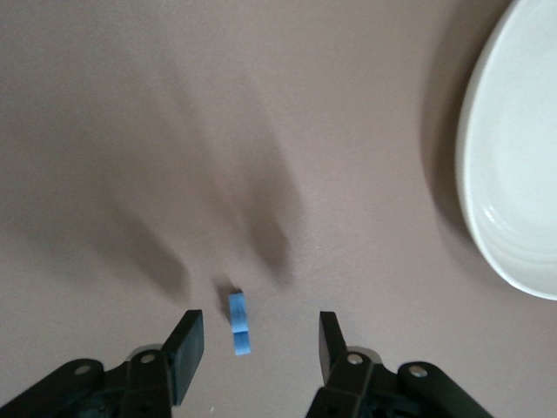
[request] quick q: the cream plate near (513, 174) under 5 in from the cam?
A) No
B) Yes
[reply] A
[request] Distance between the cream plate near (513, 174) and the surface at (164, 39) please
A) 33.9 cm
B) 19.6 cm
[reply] B
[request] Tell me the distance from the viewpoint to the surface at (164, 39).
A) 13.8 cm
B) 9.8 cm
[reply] A
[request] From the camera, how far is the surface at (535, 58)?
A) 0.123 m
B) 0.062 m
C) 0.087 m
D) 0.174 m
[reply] D
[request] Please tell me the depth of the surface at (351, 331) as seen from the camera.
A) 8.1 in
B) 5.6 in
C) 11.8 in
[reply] A
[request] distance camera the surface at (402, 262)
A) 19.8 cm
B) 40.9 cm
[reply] A
